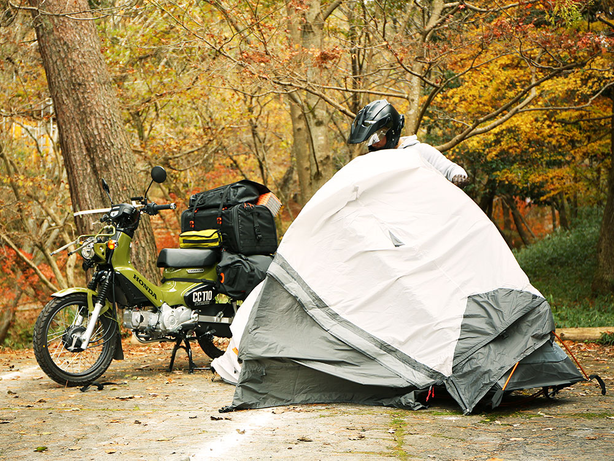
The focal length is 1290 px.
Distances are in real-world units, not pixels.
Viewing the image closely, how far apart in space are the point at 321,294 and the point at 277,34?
10812 millimetres

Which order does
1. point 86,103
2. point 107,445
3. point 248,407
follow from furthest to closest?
point 86,103 > point 248,407 > point 107,445

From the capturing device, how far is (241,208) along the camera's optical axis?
11.5 metres

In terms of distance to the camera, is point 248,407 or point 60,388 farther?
point 60,388

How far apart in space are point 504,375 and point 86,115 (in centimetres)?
858

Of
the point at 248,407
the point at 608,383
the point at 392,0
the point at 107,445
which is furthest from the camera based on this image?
the point at 392,0

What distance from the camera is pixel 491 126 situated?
17219 millimetres

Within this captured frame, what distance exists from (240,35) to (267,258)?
7.13m

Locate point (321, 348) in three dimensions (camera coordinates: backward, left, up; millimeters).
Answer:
(-8641, -96, -789)

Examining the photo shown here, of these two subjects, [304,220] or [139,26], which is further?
[139,26]

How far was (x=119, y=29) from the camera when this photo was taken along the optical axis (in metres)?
26.9

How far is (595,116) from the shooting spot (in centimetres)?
2512

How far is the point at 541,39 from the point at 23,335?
1653 cm

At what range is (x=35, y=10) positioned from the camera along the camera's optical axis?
1418 cm

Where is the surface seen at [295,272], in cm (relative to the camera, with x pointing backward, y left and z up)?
(-920, 9, -30)

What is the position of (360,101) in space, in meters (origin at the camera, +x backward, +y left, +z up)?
(-19.84, -0.81, 1.97)

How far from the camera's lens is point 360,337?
8539 mm

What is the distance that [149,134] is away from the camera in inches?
1144

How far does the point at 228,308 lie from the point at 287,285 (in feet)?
9.48

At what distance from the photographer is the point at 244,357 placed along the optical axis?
862cm

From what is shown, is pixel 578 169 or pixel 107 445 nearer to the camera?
pixel 107 445

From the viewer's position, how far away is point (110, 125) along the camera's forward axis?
1541 centimetres

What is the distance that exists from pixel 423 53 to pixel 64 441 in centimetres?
1102
